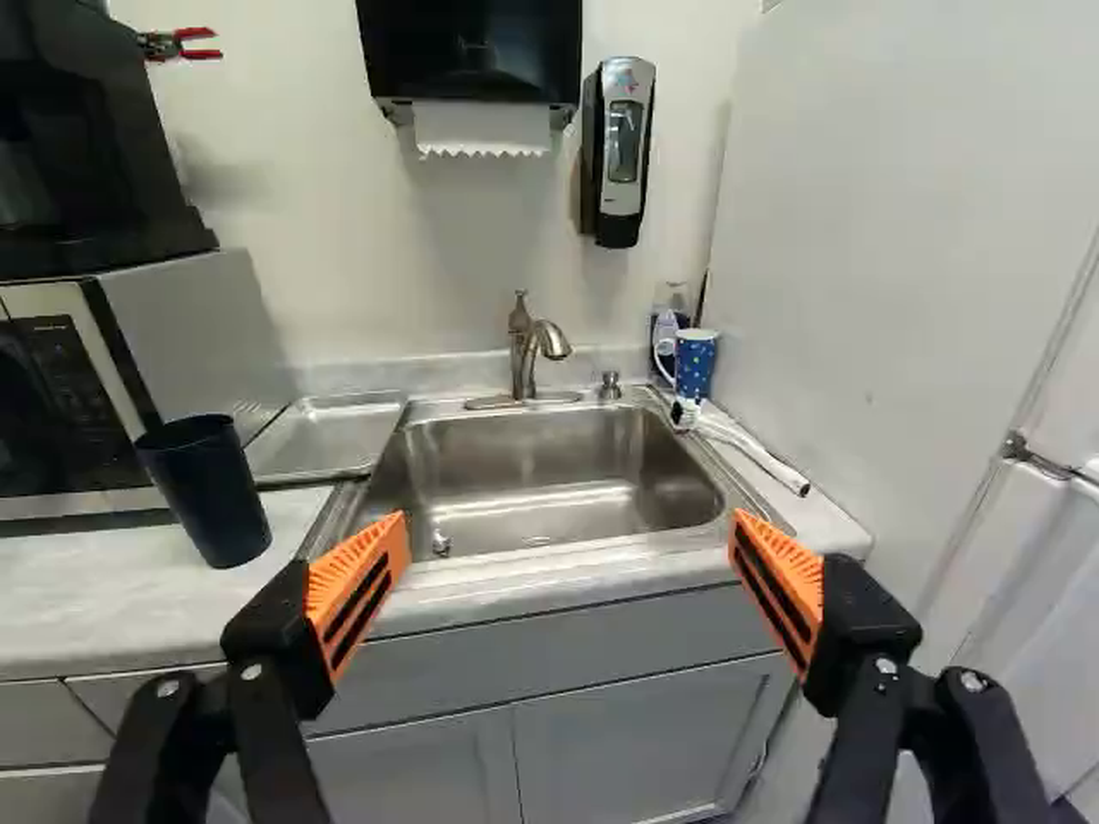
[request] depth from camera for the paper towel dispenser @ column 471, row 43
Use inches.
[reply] 19.2 in
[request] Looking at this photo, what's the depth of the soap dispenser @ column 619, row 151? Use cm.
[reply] 67.1 cm
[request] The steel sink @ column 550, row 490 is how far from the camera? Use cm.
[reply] 85.2 cm
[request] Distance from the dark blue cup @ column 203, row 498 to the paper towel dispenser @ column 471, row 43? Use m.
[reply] 0.609 m
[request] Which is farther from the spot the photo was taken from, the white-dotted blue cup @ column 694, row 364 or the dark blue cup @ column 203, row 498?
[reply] the white-dotted blue cup
